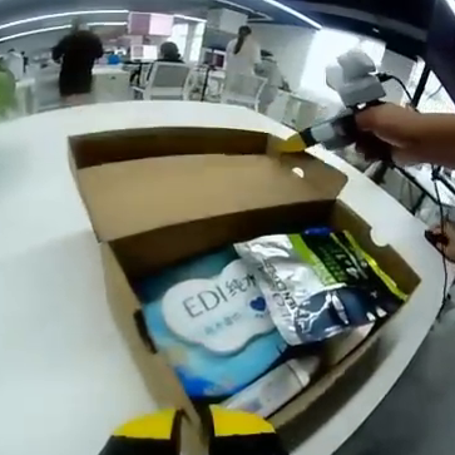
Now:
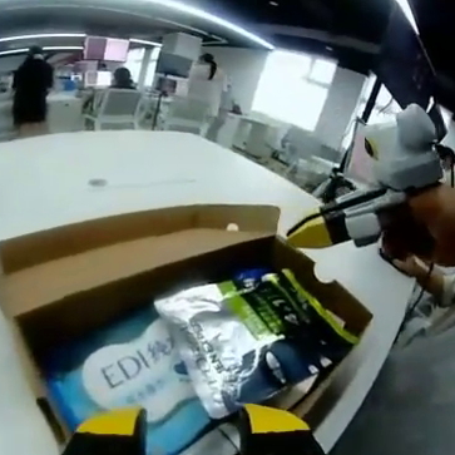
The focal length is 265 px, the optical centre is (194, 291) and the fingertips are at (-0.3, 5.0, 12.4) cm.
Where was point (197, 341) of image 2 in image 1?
[272, 279]
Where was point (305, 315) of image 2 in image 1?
[363, 271]
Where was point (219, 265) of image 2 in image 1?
[289, 218]
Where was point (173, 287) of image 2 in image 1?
[249, 233]
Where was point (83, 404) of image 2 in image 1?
[164, 333]
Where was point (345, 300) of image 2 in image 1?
[397, 262]
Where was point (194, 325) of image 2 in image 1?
[269, 266]
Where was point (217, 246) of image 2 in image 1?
[288, 200]
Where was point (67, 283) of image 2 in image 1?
[156, 214]
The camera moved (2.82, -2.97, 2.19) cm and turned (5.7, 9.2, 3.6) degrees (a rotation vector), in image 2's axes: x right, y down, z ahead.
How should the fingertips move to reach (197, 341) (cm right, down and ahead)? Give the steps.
Same point in image 1: (272, 279)
Lens distortion: small
With the camera's turn undone = (272, 279) rotated by (-5.7, -9.2, -3.6) degrees = (227, 302)
Shift in y = 302 − 341 = -39 px
Pixels from centre = 302 − 291 = 11 px
Depth = (focal length × move down − pixels from centre × move ahead) / shift = (265 × (-2.97) − 11 × 2.19) / (-39) = (-787.05 − 24.09) / (-39) = -811.14 / (-39) = 20.8 cm
Right of the camera = (x − centre x) × depth / focal length = (197 − 194) × 20.8 / 265 = 0.2 cm
Down from the camera = (y − centre y) × depth / focal length = (341 − 291) × 20.8 / 265 = 3.9 cm
Offset = (right, down, depth) − fingertips = (0.2, 3.9, 20.8) − (-0.3, 5.0, 12.4) = (0.5, -1.1, 8.4) cm
Would closing now pinch that exact spot? no
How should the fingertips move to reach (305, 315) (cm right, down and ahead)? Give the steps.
Same point in image 1: (363, 271)
Lens distortion: too large to triangulate
Depth ≈ 23.9 cm
Right of the camera ≈ 10.7 cm
Down from the camera ≈ 2.3 cm
Offset = (right, down, depth) − fingertips = (10.7, 2.3, 23.9) − (-0.3, 5.0, 12.4) = (11.0, -2.7, 11.5) cm
Would closing now pinch that exact spot? no
